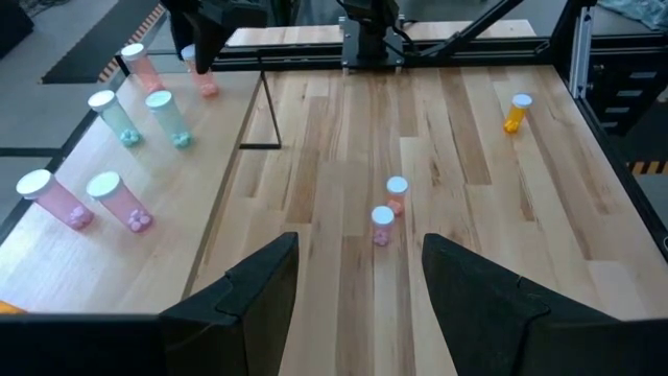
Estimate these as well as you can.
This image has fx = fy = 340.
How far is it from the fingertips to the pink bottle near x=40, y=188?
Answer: That's about 0.304 meters.
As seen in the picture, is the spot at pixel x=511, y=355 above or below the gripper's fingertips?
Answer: The spot at pixel x=511, y=355 appears below the gripper's fingertips in the picture.
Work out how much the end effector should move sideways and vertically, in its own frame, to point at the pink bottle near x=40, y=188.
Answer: Move the gripper 0.255 meters to the left and 0.037 meters down.
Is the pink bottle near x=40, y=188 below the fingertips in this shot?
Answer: No.
